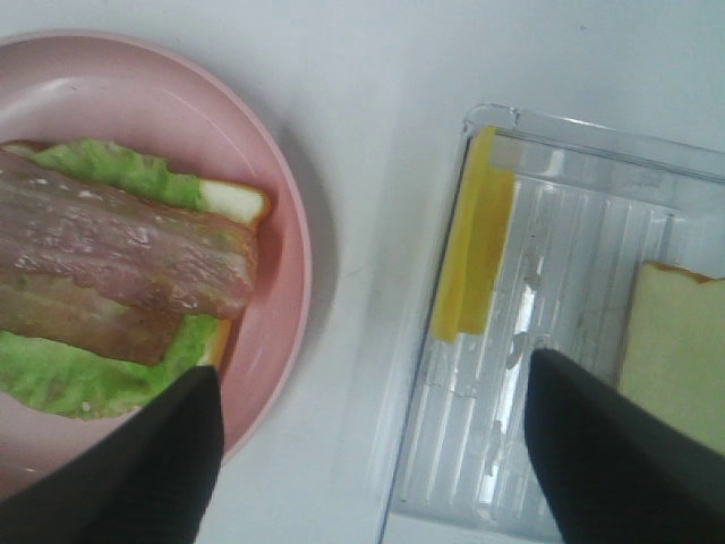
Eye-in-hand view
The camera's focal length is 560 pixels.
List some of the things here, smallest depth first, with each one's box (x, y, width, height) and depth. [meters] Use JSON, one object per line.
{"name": "bread slice", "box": [619, 263, 106, 190], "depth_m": 0.238}
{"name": "bacon slice", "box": [0, 151, 257, 167], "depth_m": 0.240}
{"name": "bacon slice", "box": [0, 270, 181, 96], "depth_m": 0.240}
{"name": "green lettuce leaf", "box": [0, 139, 218, 280], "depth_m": 0.242}
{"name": "bread slice", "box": [0, 141, 271, 226], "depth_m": 0.249}
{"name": "pink plate", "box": [0, 32, 312, 466], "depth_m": 0.262}
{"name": "yellow cheese slice", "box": [430, 127, 84, 215], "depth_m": 0.268}
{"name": "clear plastic container", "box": [390, 107, 335, 434], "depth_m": 0.281}

